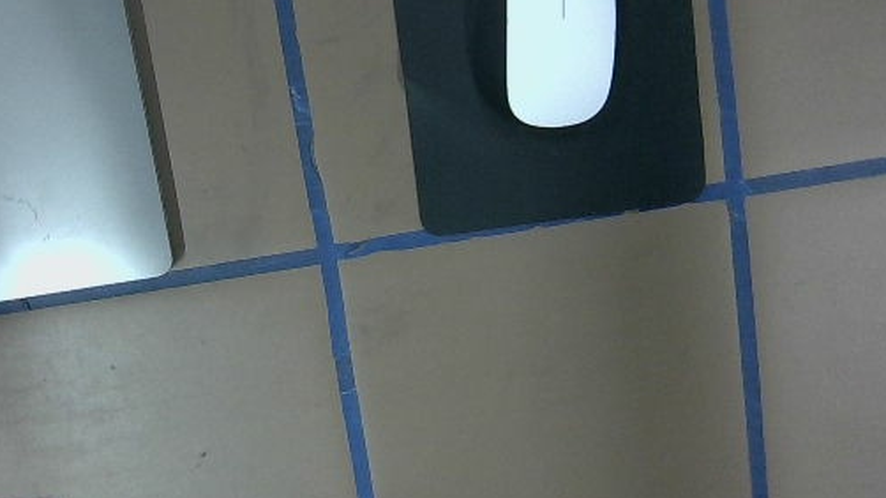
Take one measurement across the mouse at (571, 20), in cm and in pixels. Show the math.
True size ~ 5.8 cm
Edge pixels: (505, 20), (615, 20)
Size in the image = 615 - 505 = 110 px
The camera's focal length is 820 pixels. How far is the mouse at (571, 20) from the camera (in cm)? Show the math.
Distance = focal length * true size / size in the image = 820 * 5.8 / 110 = 43.2 cm
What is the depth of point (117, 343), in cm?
49.1
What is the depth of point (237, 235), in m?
0.479
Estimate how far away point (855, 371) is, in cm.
48.6
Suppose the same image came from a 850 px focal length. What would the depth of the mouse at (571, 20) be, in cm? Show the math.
Distance = focal length * true size / size in the image = 850 * 5.8 / 110 = 44.8 cm
